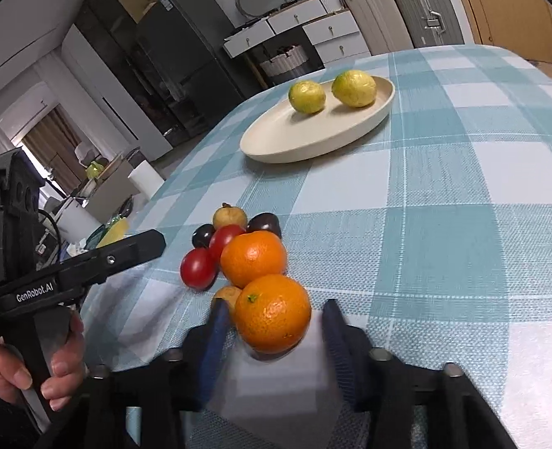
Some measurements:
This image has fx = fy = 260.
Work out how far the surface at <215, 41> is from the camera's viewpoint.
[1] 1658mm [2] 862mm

1

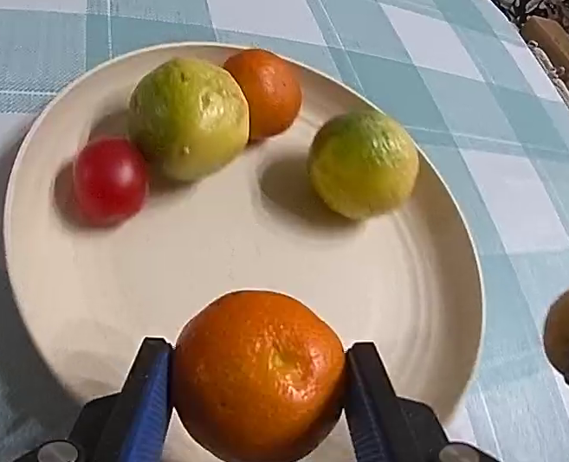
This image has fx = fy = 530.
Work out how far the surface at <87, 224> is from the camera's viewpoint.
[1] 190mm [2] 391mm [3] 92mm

1

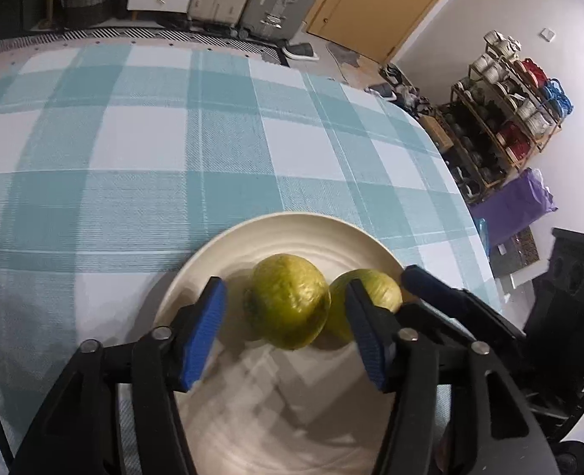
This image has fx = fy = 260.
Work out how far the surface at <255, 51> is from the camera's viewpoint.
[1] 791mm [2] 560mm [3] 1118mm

3

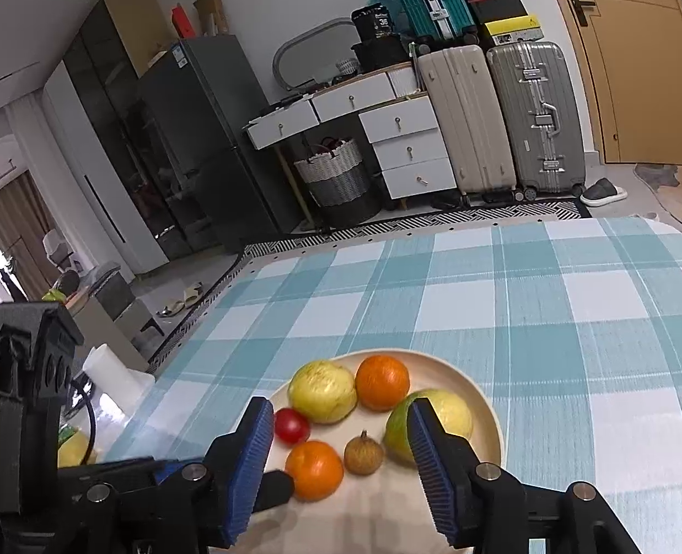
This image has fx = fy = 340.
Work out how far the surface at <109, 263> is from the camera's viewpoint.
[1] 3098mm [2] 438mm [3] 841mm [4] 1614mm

4

